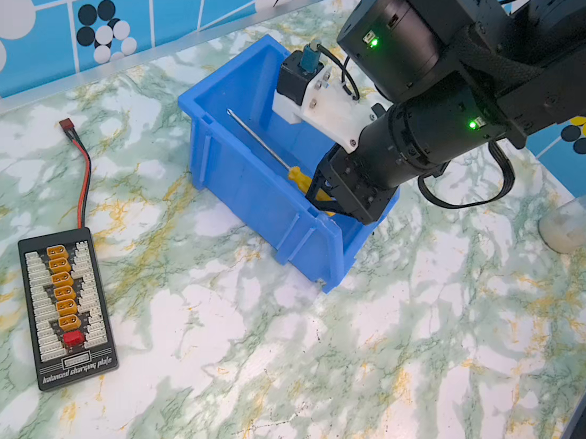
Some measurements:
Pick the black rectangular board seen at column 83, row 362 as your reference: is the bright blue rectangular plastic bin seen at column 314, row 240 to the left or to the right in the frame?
right

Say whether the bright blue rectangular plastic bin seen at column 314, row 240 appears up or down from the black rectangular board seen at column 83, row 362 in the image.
up

